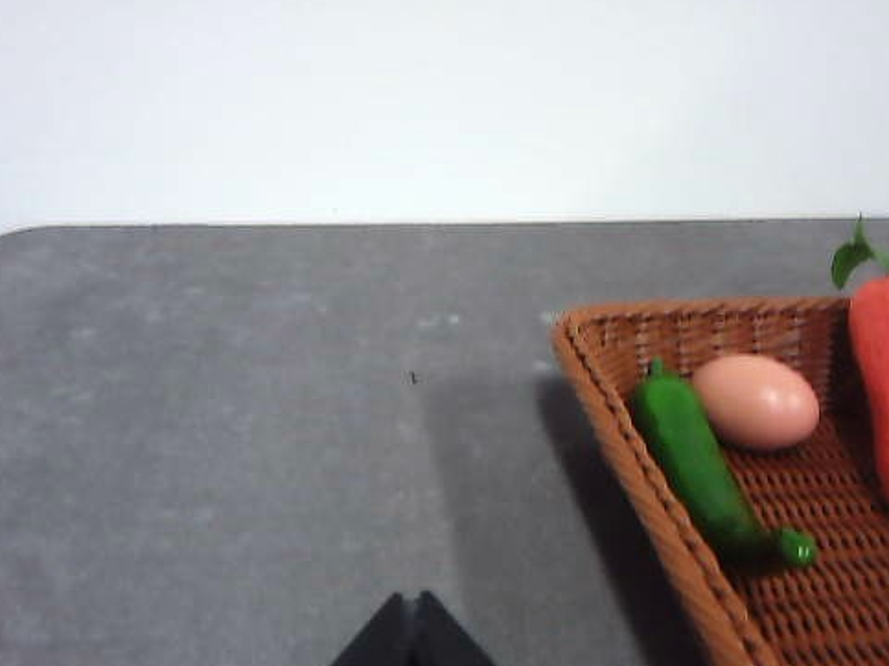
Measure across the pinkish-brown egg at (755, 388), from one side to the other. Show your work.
Actual size ~ 4.3 cm
Opposite edges: (755, 355), (755, 447)
Size in the image = 447 - 355 = 92 px
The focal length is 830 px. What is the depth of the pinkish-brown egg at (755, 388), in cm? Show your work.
Depth = focal length * actual size / size in the image = 830 * 4.3 / 92 = 38.8 cm
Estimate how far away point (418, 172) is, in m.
0.709
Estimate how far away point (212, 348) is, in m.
0.523
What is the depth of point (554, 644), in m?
0.312
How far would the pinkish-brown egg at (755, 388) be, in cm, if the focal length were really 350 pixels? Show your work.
Depth = focal length * actual size / size in the image = 350 * 4.3 / 92 = 16.4 cm
